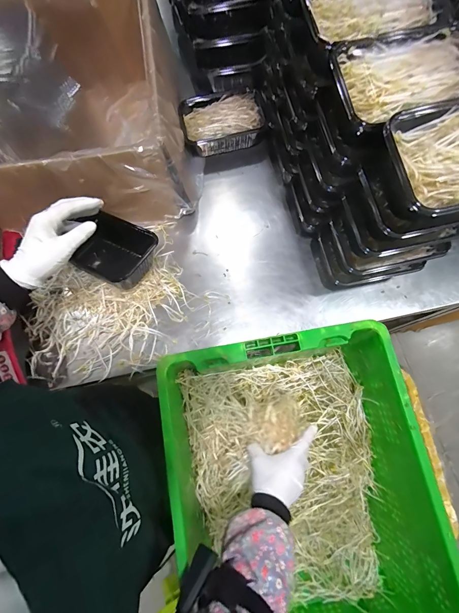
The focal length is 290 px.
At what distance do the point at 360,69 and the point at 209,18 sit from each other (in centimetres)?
43.7

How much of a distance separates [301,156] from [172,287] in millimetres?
350

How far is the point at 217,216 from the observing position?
64.4 cm

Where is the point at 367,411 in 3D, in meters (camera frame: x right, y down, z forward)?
(0.277, 0.212, 0.589)

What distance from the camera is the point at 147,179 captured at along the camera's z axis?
499 mm

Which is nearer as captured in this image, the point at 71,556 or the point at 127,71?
the point at 71,556

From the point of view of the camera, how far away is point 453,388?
4.332 feet

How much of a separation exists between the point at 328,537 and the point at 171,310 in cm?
61.8

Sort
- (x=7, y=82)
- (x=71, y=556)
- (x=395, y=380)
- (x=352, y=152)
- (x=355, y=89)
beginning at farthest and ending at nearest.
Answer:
(x=7, y=82)
(x=395, y=380)
(x=352, y=152)
(x=355, y=89)
(x=71, y=556)

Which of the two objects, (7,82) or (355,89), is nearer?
(355,89)

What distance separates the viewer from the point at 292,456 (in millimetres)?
478

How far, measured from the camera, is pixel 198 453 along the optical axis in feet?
1.860

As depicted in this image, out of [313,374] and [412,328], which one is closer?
[313,374]

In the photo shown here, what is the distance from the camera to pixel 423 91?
0.350m

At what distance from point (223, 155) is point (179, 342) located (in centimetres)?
45.0

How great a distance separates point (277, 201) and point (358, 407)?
46.8 centimetres

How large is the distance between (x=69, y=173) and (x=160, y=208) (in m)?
0.176

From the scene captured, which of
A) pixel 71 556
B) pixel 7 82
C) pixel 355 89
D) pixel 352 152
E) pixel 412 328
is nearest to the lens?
pixel 71 556

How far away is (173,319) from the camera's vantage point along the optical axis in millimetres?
587

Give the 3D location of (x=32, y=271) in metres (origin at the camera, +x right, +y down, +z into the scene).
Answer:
(-0.262, -0.047, 0.390)

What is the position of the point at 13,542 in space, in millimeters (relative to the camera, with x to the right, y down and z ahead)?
(-145, 158, 197)

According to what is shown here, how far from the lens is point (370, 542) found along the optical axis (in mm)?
650

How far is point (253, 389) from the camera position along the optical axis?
23.62 inches
